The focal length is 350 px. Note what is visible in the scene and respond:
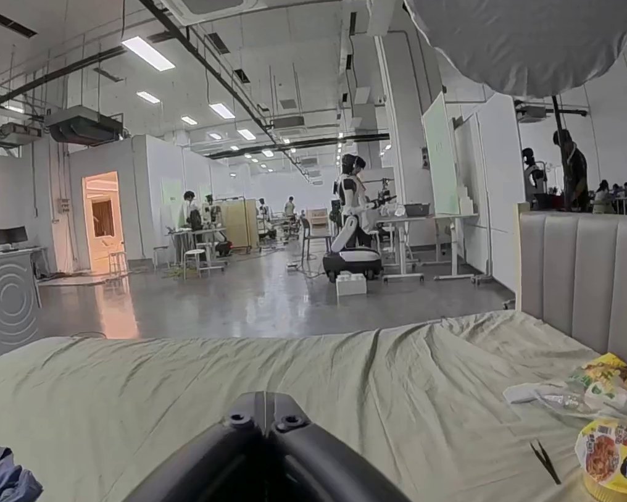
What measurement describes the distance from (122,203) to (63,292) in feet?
8.501

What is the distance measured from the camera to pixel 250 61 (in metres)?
7.465

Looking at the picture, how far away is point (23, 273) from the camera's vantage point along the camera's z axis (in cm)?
218.0

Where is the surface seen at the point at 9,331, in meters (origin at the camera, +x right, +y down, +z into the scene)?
(-2.344, 0.656, 1.985)

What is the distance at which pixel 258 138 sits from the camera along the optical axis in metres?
7.501

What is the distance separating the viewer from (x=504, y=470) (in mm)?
442

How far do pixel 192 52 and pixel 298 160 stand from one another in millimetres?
3355

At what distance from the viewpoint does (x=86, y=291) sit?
495.2 centimetres

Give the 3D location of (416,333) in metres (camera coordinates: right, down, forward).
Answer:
(0.335, 0.264, 1.090)

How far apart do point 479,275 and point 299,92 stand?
6260 mm

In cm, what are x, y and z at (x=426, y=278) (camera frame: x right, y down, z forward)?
(134.8, 32.1, 406.5)

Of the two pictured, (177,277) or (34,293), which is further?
(177,277)

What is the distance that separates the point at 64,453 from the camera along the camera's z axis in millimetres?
491

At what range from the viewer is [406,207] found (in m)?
4.229

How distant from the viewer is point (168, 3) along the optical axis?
111.11 inches

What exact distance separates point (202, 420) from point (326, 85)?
846.9 centimetres

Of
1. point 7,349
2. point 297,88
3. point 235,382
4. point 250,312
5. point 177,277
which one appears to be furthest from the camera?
point 297,88

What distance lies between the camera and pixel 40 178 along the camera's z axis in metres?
6.105

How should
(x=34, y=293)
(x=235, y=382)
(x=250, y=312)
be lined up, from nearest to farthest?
(x=235, y=382)
(x=34, y=293)
(x=250, y=312)

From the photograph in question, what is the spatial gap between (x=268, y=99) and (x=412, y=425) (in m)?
8.419

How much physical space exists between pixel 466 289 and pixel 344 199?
1776 millimetres

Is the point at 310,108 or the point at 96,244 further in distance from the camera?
the point at 310,108
